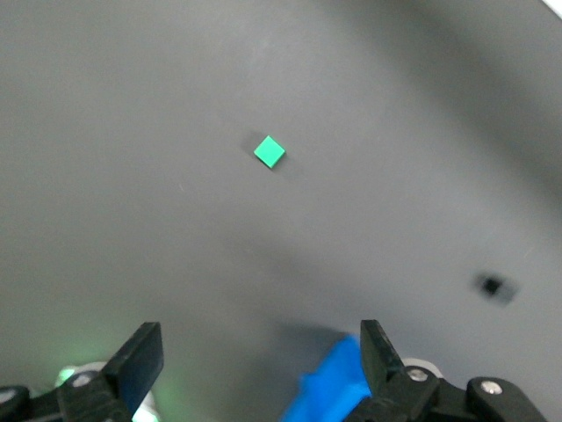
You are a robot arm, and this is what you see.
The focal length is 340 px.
From the camera, how far is the point at (402,301)? 62.6 centimeters
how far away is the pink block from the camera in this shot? pink block not found
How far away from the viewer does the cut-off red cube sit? not in the image
Tell me the distance from the camera to the point at (522,155). 56.5 centimeters
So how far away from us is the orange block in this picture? no orange block in this image
